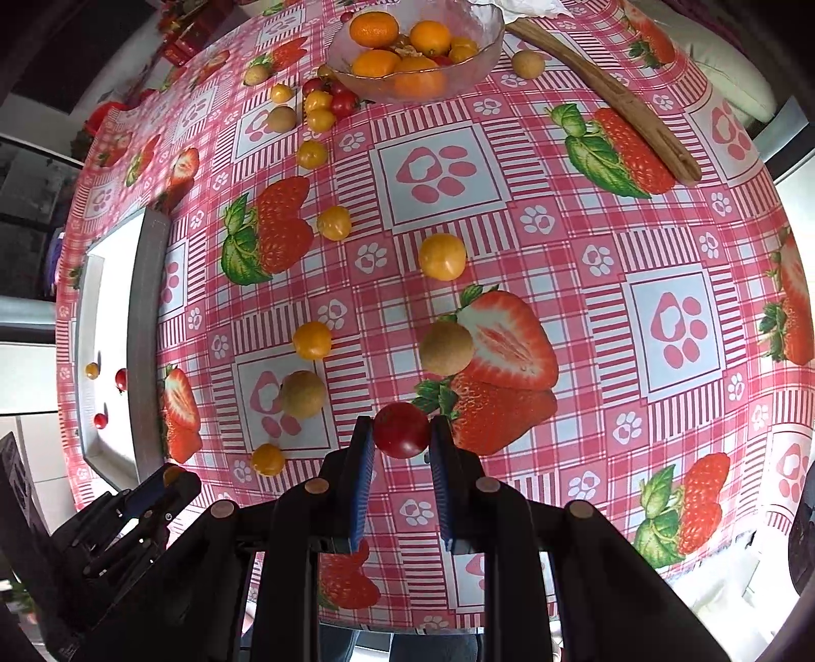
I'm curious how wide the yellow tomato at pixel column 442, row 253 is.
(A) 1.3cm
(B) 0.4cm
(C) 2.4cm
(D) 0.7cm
(C)
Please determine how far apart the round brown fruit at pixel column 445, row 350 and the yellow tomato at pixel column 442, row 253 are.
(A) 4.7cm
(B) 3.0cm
(A)
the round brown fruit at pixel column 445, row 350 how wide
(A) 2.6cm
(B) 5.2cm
(A)
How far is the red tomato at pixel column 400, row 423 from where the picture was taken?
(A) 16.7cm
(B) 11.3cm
(B)
